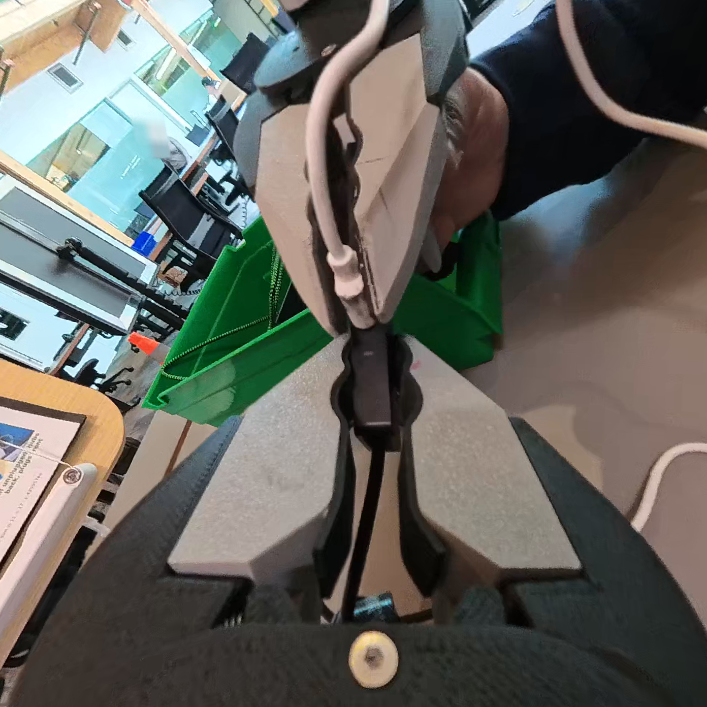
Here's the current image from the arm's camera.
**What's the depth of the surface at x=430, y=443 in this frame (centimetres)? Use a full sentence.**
The surface at x=430, y=443 lies at roughly 8.5 cm from the camera.

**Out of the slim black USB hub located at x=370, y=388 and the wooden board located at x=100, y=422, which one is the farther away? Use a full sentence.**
Of the two, the slim black USB hub located at x=370, y=388 and the wooden board located at x=100, y=422, the farther is the wooden board.

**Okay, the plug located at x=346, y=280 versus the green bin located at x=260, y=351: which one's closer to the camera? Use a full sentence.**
When the plug located at x=346, y=280 and the green bin located at x=260, y=351 are compared by distance to the camera, the closer is the plug.

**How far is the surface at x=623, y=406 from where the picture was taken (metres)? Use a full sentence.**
From the viewpoint of this photo, the surface at x=623, y=406 is 0.175 m away.

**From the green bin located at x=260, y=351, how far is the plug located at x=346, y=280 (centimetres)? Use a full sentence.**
The real-world distance between the green bin located at x=260, y=351 and the plug located at x=346, y=280 is approximately 16.7 cm.

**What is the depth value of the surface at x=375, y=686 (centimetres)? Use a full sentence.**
From where the picture was taken, the surface at x=375, y=686 is about 4.6 cm away.

